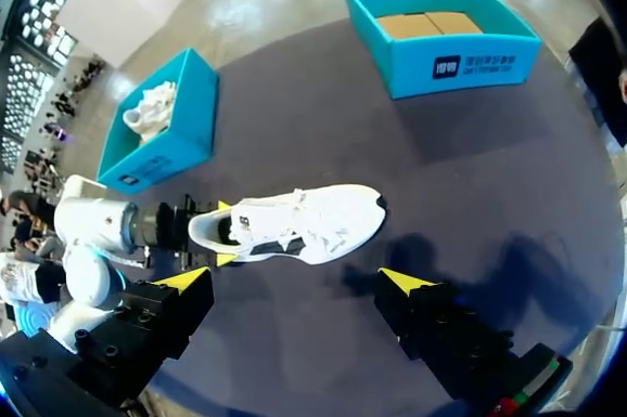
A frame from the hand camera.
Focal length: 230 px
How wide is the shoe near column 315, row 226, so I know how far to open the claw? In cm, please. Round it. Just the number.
9
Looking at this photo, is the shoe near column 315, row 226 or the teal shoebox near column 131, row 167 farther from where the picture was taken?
teal shoebox
